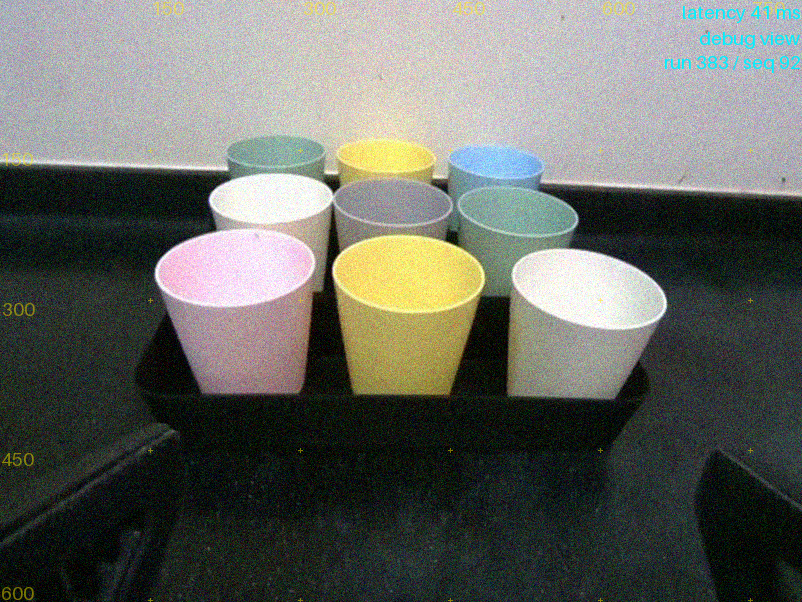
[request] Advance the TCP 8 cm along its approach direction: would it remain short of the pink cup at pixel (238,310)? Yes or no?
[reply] yes
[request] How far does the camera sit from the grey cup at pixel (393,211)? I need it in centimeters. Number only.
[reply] 36.8
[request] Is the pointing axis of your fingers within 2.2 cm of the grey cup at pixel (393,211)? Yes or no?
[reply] no
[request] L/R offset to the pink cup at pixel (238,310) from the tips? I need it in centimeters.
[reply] left 8.5
